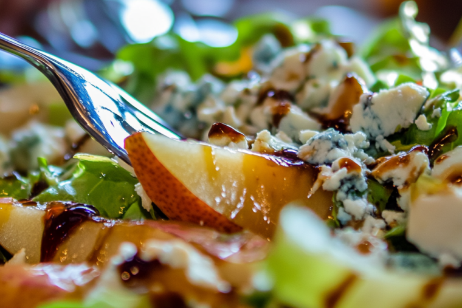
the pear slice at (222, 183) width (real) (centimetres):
2
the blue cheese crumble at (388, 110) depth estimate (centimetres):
22
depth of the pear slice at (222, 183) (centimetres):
20
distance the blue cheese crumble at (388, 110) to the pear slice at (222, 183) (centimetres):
6
